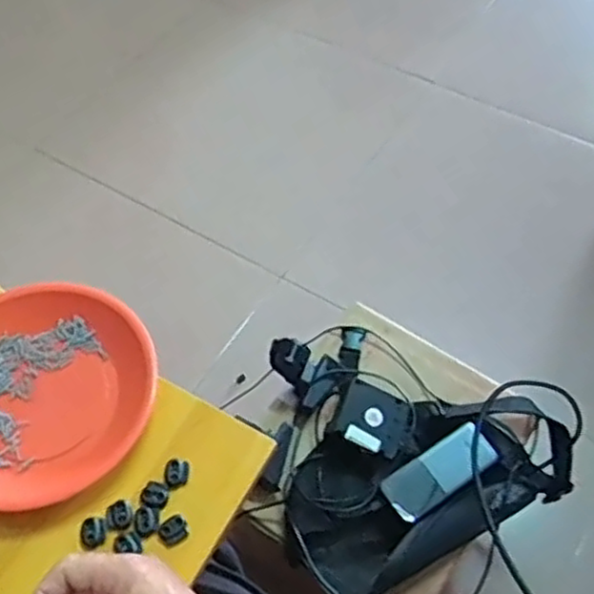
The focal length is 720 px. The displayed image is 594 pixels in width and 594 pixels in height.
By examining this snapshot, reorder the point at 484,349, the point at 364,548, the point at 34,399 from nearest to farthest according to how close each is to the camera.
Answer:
the point at 34,399 → the point at 364,548 → the point at 484,349

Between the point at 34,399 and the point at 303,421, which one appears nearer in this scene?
the point at 34,399

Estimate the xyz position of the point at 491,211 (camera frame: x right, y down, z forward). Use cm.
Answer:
(41.3, -18.3, 153.8)

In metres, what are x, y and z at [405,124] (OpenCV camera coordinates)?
(0.235, -0.374, 1.557)

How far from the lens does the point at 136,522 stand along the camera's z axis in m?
0.541

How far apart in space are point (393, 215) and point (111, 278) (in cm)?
68.3

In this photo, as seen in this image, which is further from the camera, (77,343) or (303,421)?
(303,421)

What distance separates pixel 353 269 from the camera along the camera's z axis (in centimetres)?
178.1

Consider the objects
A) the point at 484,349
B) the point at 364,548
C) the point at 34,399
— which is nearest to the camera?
the point at 34,399

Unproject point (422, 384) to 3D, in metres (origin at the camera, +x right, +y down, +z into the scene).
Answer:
(0.162, 0.113, 0.932)

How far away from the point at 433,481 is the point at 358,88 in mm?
1022

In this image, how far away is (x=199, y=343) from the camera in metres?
1.636

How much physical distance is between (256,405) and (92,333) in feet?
1.220

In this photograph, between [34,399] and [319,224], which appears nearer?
[34,399]

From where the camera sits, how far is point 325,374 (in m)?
0.889

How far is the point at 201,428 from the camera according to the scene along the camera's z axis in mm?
581

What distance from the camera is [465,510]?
0.750 metres

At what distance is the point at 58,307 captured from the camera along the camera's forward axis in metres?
0.630

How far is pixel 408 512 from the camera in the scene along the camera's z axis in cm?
78.8

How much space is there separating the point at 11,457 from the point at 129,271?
3.685ft

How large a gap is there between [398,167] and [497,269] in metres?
0.313

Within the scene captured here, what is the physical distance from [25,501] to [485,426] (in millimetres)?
521

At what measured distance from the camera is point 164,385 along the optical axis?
60.1 cm
